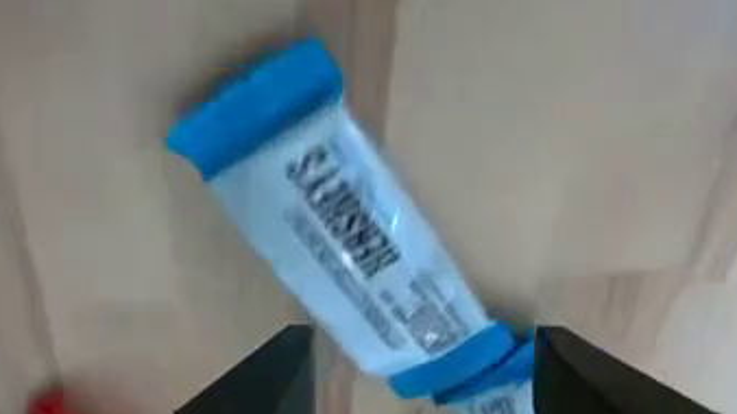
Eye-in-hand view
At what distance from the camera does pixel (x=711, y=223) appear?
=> Maybe 18.3 centimeters.
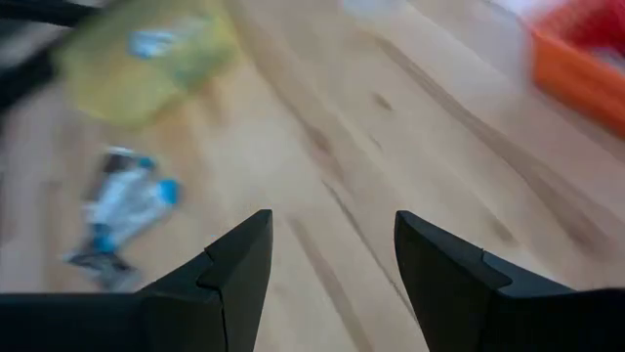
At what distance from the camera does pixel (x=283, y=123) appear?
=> Maybe 31.3 centimeters.
